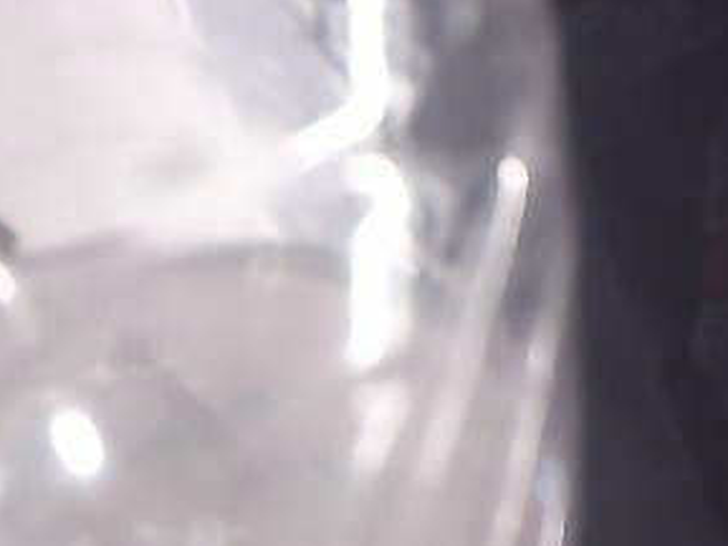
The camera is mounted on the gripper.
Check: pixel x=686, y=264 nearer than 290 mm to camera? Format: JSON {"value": false}
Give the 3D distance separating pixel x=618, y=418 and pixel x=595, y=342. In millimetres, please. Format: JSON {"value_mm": 33}
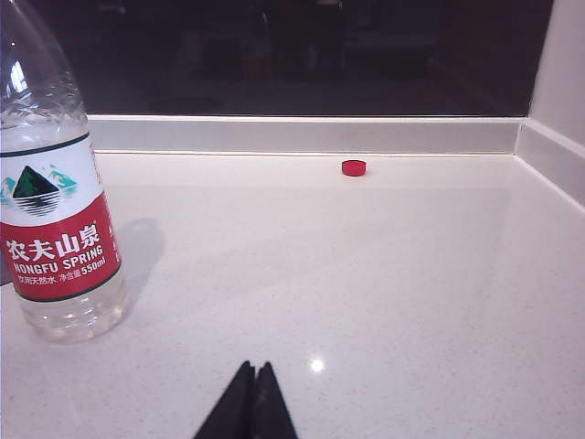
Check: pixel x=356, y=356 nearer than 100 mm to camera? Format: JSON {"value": false}
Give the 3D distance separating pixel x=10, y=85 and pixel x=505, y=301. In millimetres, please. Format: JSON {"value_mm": 343}
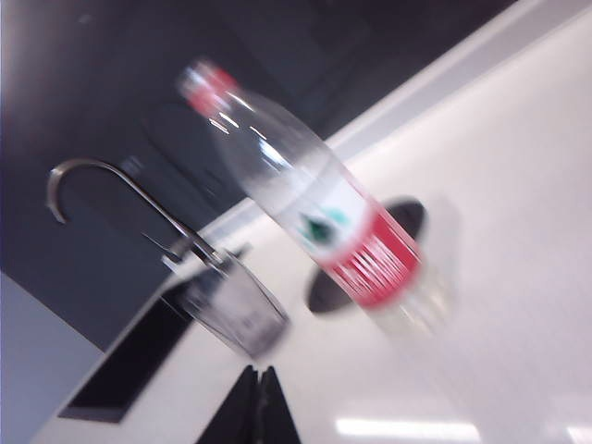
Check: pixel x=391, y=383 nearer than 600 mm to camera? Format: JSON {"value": true}
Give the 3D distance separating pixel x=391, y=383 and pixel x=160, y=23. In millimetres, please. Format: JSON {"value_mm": 797}
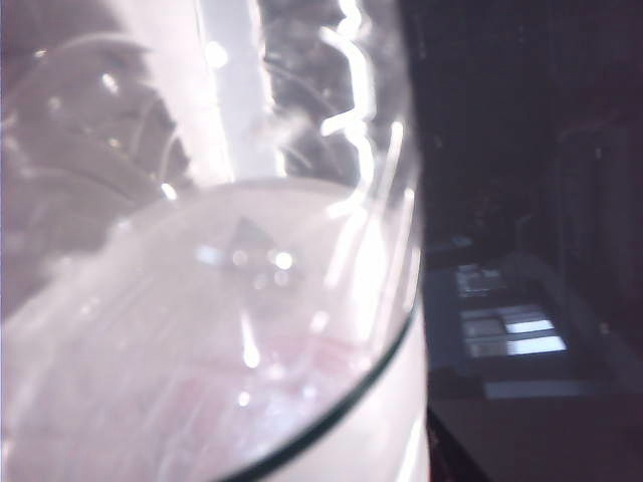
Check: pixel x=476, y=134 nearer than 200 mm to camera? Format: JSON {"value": false}
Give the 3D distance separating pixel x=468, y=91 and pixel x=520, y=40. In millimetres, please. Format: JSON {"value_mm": 61}
